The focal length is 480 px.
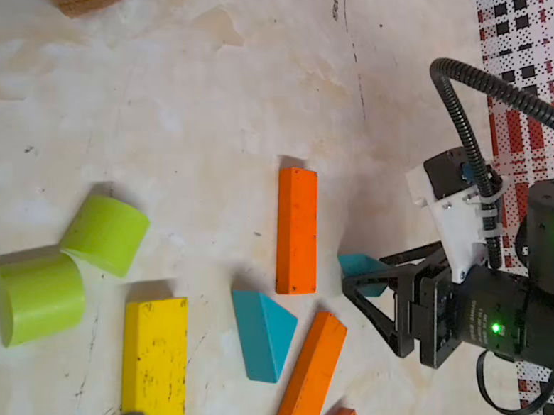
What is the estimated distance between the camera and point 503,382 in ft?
2.13

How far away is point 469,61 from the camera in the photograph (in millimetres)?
658

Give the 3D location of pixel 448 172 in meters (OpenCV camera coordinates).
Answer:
(0.132, -0.025, 0.348)

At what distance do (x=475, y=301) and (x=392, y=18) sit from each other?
316 millimetres

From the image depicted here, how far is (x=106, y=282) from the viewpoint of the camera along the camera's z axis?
0.28 m

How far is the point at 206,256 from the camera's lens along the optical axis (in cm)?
32.6

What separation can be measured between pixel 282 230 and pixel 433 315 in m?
0.13

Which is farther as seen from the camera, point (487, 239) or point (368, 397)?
point (368, 397)

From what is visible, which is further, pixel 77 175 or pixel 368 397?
pixel 368 397

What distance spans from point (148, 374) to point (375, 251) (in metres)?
0.24

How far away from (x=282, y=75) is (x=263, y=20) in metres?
0.04

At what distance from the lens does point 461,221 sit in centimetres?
35.3

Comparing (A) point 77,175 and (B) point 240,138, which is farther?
(B) point 240,138

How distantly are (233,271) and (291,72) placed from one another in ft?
0.51

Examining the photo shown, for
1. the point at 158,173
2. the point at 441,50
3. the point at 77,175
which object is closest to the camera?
the point at 77,175

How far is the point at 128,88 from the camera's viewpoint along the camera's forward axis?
0.30m

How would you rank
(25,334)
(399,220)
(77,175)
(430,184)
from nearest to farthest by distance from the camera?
1. (25,334)
2. (77,175)
3. (430,184)
4. (399,220)

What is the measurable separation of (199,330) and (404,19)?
39.5 centimetres

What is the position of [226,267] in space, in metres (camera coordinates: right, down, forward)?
(-0.029, 0.036, 0.336)

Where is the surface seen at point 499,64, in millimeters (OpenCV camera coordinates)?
(367, -220, 721)

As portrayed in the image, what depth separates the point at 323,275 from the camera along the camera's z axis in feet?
1.32

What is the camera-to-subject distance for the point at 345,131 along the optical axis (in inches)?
17.14

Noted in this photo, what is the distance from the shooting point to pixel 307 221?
1.223ft
